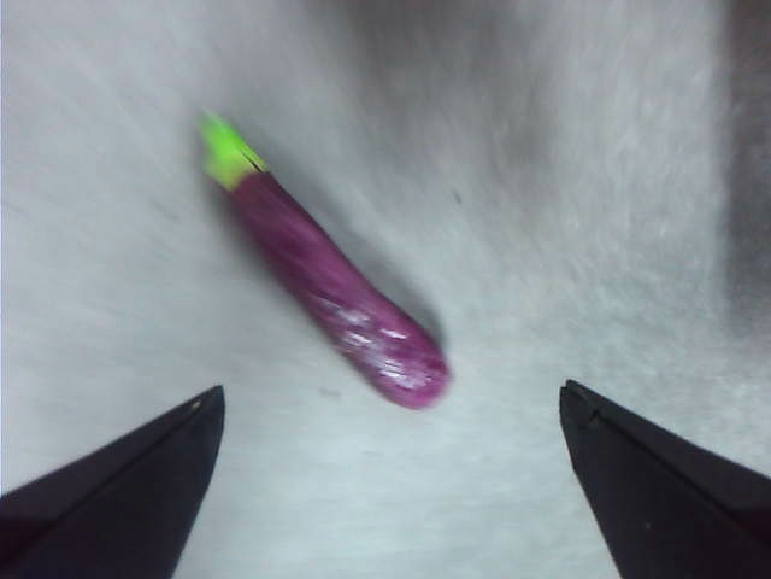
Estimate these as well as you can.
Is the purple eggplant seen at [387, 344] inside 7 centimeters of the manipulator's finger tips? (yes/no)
no
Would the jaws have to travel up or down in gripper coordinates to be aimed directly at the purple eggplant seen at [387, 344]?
down
